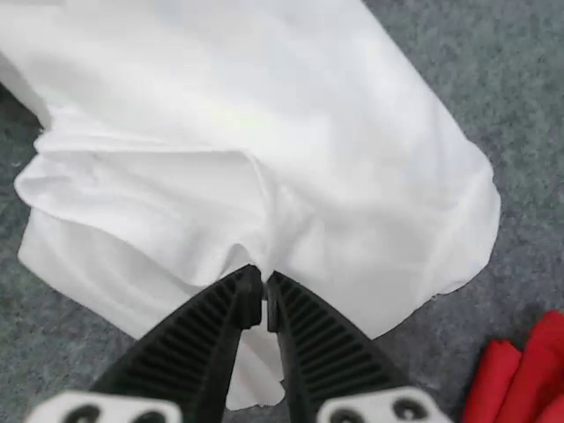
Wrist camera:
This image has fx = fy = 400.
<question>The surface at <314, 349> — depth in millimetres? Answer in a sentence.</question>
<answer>In camera coordinates, the surface at <314, 349> has a depth of 94 millimetres.</answer>
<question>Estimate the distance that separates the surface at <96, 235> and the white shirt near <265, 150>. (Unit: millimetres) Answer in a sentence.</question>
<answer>Measured in 3D, the distance from the surface at <96, 235> to the white shirt near <265, 150> is 68 millimetres.</answer>
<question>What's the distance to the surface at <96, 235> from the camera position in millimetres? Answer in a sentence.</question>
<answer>As far as I can tell, the surface at <96, 235> is 138 millimetres from the camera.</answer>
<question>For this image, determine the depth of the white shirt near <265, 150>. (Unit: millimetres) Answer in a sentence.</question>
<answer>The camera sees the white shirt near <265, 150> at a depth of 155 millimetres.</answer>
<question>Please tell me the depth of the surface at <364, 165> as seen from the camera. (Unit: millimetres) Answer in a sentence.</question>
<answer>Relative to the camera, the surface at <364, 165> sits at a depth of 168 millimetres.</answer>
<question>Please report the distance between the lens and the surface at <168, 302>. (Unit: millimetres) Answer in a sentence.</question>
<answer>Looking through the camera, the surface at <168, 302> is about 143 millimetres away.</answer>
